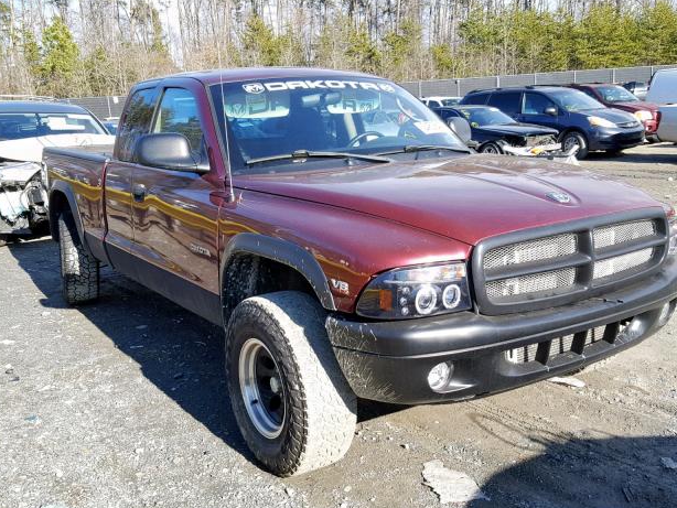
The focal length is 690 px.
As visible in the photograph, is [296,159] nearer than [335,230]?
No

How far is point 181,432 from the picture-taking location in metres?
3.68

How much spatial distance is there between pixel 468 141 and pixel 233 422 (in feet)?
7.97

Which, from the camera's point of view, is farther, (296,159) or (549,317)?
(296,159)

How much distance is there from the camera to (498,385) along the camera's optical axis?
282cm

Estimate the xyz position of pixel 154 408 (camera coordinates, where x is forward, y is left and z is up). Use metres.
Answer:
(3.98, 1.05, -0.88)

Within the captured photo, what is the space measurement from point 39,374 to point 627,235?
12.1 ft

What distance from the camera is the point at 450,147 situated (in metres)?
4.26

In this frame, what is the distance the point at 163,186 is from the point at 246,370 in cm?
139

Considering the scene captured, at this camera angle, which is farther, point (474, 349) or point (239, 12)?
point (239, 12)

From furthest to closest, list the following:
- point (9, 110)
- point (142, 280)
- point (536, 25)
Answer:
point (536, 25)
point (9, 110)
point (142, 280)

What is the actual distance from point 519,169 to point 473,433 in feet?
4.56

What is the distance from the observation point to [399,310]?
8.72 ft

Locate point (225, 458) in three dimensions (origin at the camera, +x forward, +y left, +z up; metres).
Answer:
(3.39, 0.55, -1.00)

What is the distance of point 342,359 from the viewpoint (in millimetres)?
2814

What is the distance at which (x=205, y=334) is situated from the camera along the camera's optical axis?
524cm

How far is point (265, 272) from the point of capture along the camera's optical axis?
3.52m

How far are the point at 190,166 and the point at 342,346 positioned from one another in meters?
1.54

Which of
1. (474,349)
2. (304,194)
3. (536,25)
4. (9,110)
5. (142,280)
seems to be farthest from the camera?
(536,25)

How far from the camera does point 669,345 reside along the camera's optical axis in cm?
446

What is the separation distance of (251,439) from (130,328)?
8.13 ft

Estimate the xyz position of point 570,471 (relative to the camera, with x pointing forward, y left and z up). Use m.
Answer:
(3.11, -1.04, -0.97)

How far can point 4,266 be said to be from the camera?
796cm
